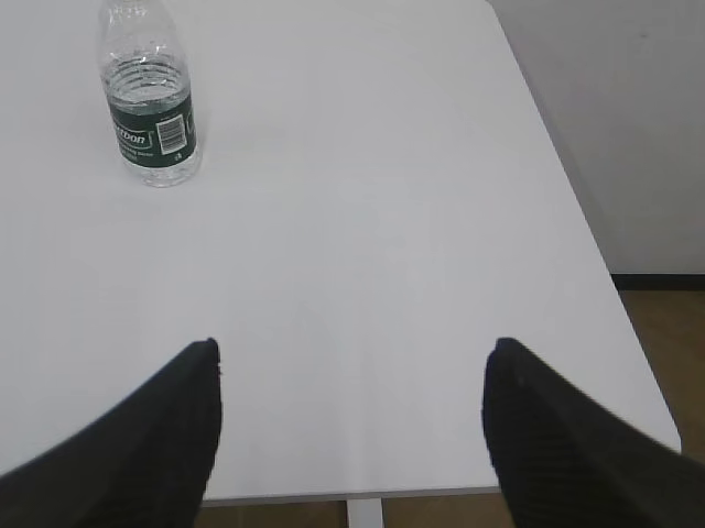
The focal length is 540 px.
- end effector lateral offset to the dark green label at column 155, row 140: Left 0.135m
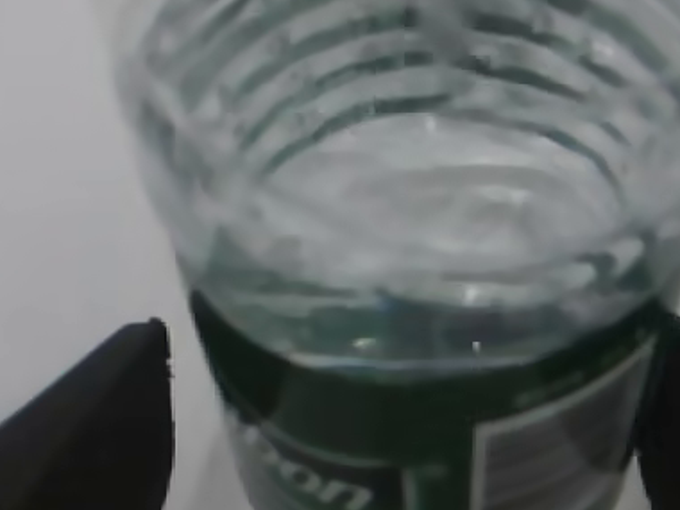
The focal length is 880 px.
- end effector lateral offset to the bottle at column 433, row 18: Right 0.012m
